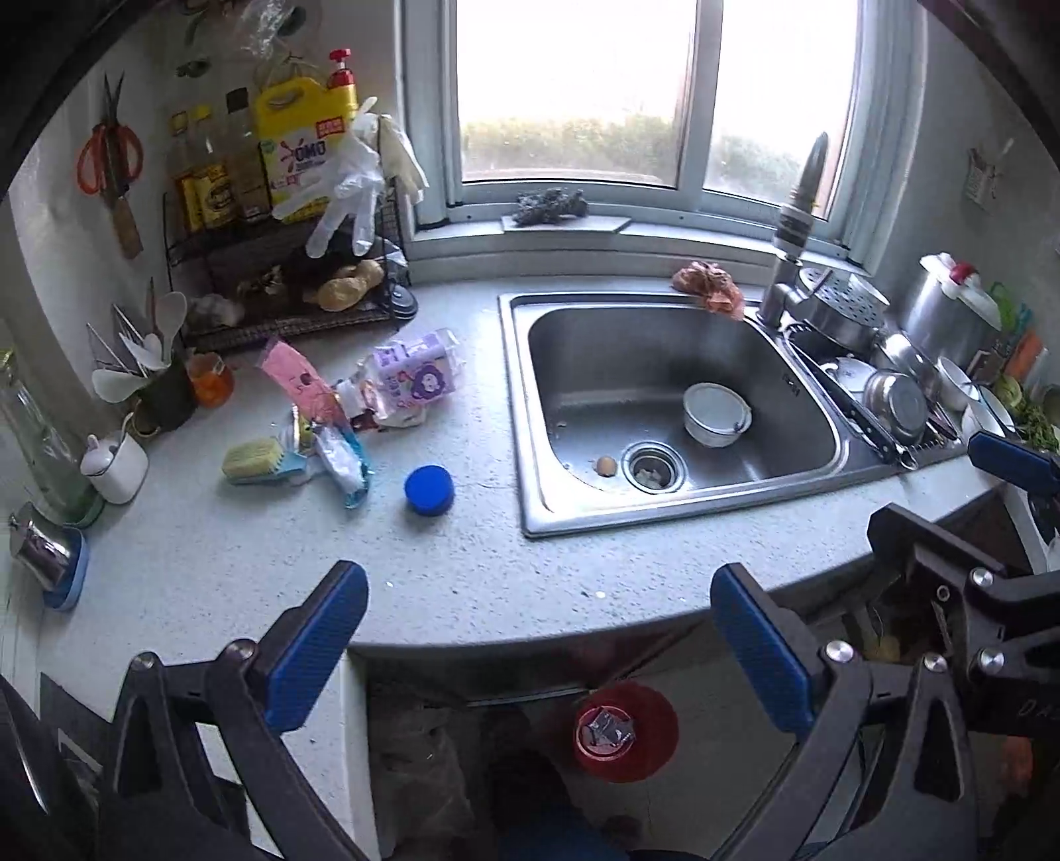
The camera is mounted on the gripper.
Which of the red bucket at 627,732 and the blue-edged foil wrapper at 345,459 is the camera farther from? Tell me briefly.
Probably the red bucket.

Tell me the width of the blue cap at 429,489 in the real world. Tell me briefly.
The blue cap at 429,489: about 0.043 m.

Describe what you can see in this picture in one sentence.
Black gripper jaws with blue pads reach toward a speckled white kitchen counter with a steel sink under a window, surrounded by bottles, utensils, packets, a brush and a rack of dishes.

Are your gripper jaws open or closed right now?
Open

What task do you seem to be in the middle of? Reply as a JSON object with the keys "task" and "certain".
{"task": "tidying or cleaning the kitchen counter and sink area", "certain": false}

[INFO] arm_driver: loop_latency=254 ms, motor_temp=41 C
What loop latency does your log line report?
254 ms

